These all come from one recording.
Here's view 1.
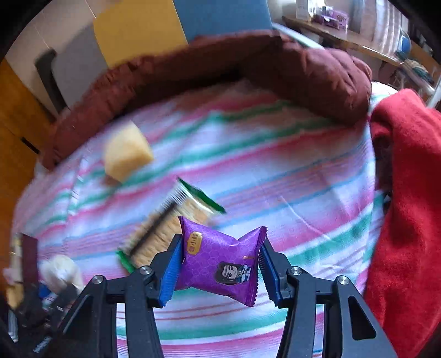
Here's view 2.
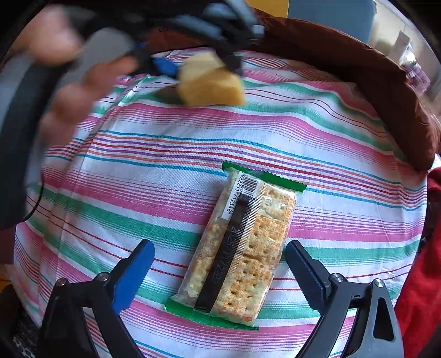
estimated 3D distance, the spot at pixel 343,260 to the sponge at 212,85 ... 193 millimetres
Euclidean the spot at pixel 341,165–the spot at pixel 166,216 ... 155 millimetres
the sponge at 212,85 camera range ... 142 millimetres
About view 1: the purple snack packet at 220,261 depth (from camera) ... 94 millimetres
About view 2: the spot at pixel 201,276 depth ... 93 millimetres
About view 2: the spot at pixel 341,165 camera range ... 125 millimetres
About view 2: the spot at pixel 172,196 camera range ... 122 millimetres
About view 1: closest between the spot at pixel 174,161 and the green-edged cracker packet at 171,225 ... the green-edged cracker packet at 171,225
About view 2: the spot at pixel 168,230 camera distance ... 113 millimetres
